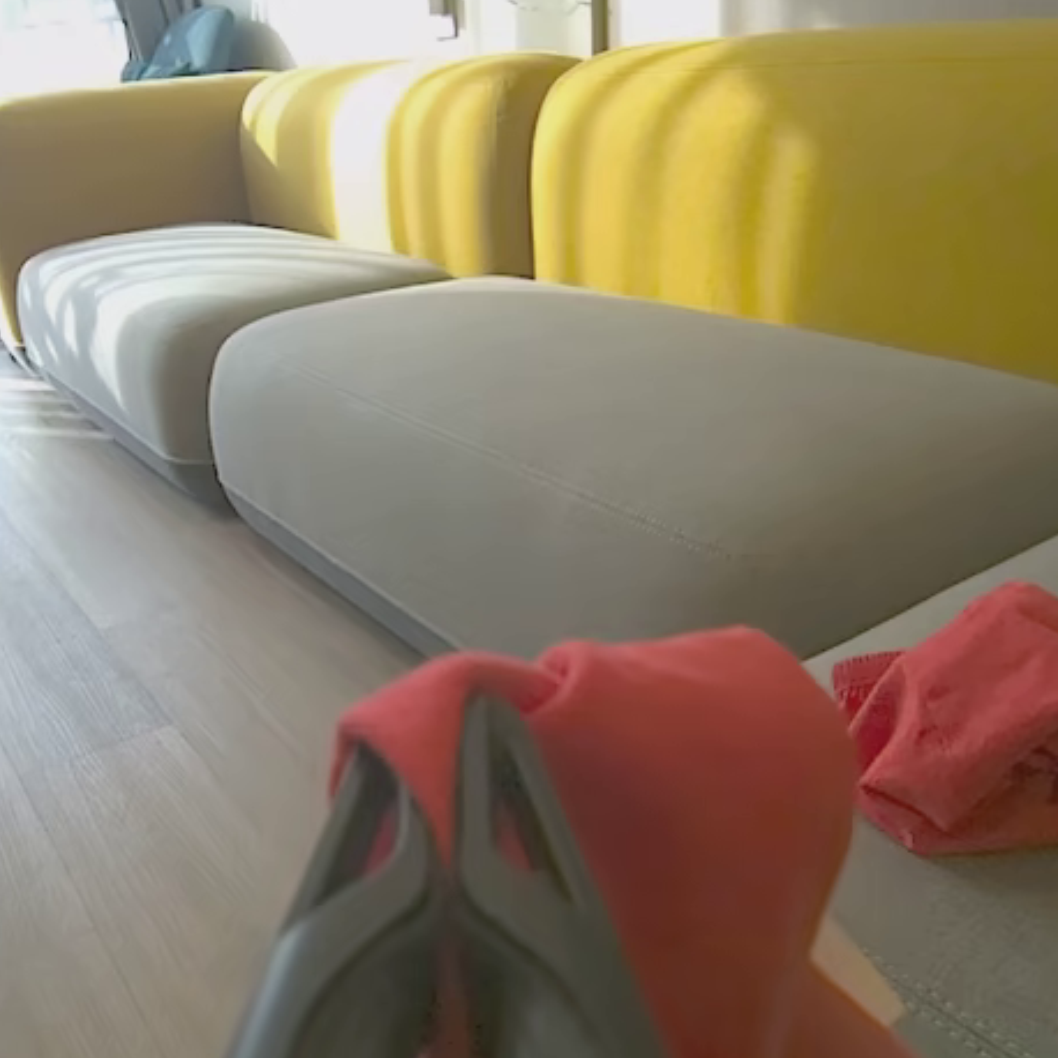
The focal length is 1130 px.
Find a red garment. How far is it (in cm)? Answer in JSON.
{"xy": [1031, 724], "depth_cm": 43.8}
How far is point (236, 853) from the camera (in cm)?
111.6
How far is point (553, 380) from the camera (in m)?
1.203
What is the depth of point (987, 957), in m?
0.461
